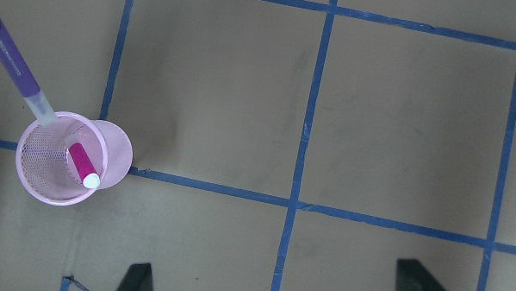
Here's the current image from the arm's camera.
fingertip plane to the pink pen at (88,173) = 21.4 cm
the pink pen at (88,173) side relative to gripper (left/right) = left
